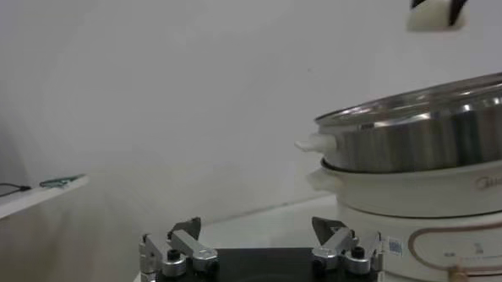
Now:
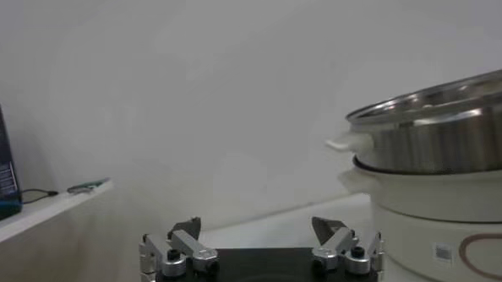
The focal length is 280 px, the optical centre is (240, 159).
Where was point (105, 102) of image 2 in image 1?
[83, 97]
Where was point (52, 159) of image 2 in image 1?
[26, 152]
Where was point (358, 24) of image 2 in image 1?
[334, 33]
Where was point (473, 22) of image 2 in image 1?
[437, 37]
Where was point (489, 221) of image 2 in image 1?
[435, 216]
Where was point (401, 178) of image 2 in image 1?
[361, 177]
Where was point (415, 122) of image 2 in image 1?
[375, 124]
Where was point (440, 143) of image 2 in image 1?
[394, 144]
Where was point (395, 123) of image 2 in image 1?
[357, 125]
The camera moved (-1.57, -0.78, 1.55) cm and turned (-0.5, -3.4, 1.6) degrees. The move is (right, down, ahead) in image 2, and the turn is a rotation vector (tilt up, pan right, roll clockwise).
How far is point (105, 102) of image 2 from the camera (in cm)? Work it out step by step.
Same point in image 1: (83, 97)
Lens distortion: small
Without the rotation = (83, 97) rotated by (0.5, 3.4, -1.6) degrees = (102, 100)
Parallax in x = 102 - 105 = -3 px, too small to triangulate
Depth by eye ≈ 72.7 cm
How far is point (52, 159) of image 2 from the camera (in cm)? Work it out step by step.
Same point in image 1: (26, 152)
Lens distortion: small
Without the rotation = (26, 152) rotated by (0.5, 3.4, -1.6) degrees = (51, 155)
Parallax in y = 155 - 159 = -4 px, too small to triangulate
Depth by eye ≈ 76.8 cm
